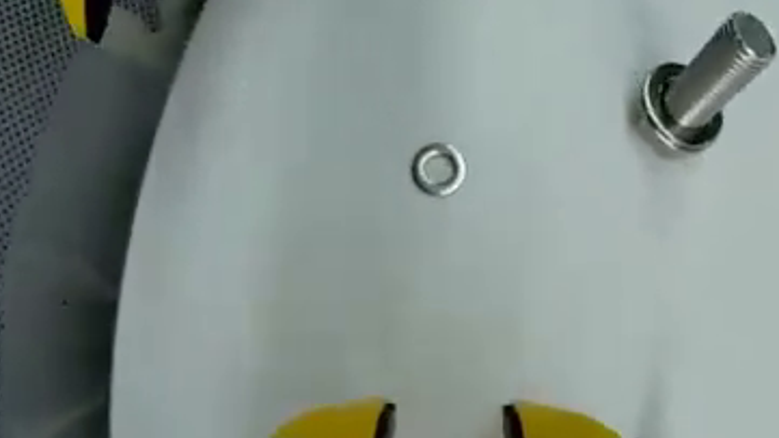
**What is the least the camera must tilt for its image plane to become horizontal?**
around 15 deg

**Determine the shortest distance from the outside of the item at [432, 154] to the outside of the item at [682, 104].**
around 2.6 inches

